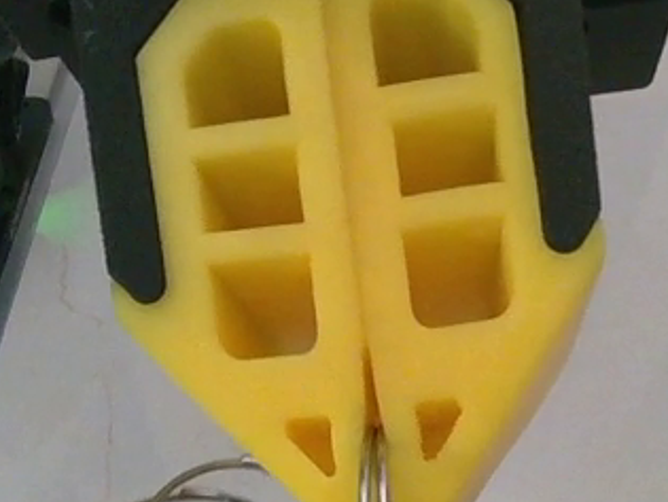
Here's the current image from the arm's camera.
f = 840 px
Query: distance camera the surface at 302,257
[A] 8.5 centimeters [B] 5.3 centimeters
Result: A
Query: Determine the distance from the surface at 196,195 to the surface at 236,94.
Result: 1.5 centimeters
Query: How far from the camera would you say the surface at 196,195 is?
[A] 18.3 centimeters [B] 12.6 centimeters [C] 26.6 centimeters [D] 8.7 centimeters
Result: D
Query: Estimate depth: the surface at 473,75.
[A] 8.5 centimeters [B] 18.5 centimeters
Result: A
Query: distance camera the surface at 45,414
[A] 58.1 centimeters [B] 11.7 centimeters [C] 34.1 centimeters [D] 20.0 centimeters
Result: C
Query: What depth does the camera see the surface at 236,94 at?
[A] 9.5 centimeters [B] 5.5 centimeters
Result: A
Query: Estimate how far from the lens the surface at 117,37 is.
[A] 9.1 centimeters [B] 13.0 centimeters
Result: A
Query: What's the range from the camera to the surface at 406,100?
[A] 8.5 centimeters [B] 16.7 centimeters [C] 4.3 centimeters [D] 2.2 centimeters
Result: A
